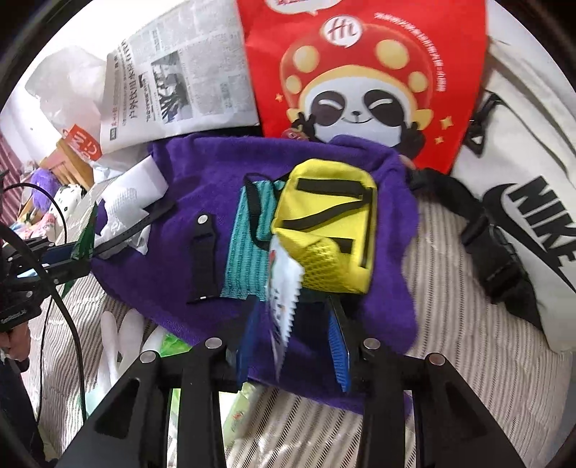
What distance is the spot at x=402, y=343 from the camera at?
0.110 m or so.

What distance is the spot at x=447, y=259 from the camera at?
0.165 m or so.

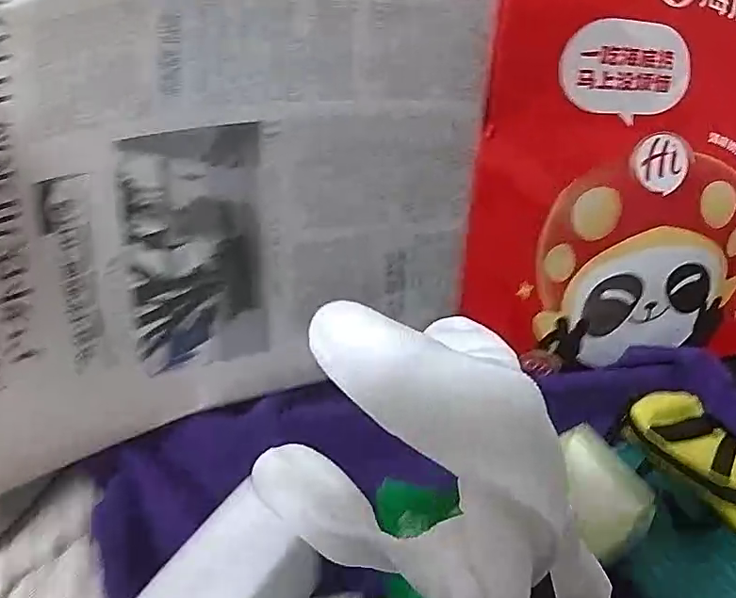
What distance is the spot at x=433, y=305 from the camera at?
0.285 m or so.

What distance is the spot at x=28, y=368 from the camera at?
0.207 m or so.

